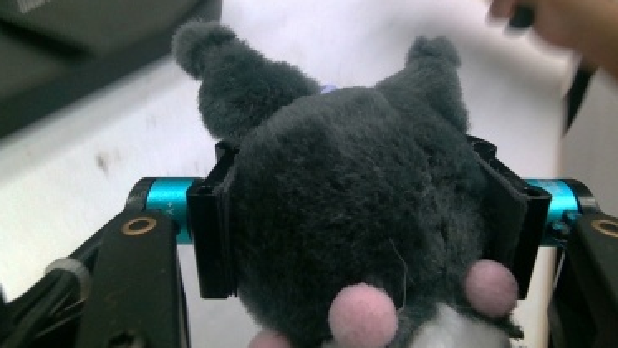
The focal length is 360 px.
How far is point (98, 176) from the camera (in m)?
0.198
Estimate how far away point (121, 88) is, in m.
0.245
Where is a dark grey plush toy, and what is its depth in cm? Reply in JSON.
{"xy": [357, 183], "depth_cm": 7.4}
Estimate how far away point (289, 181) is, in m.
0.076
